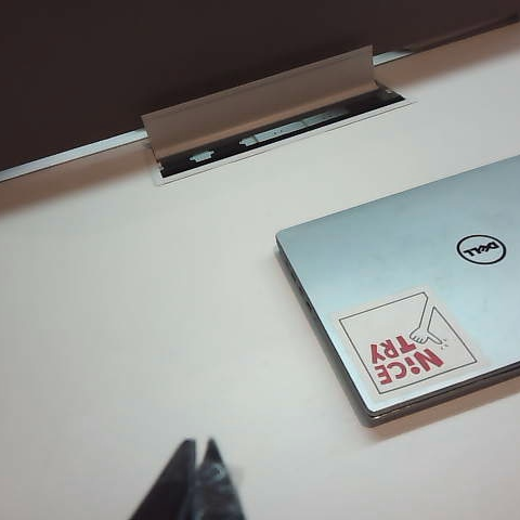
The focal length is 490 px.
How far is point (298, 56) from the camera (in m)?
0.763
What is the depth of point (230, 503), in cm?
8.0
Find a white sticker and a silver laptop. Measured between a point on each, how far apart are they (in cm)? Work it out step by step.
White sticker: at (405, 340), depth ≈ 38.6 cm
Silver laptop: at (441, 287), depth ≈ 41.9 cm
Gap across the image ≈ 5.7 cm
Depth gap = 41.9 - 38.6 = 3.3 cm
Distance = √(gap across the image² + depth gap²) = √(5.7² + 3.3²) = 6.6 cm
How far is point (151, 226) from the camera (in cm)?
60.2
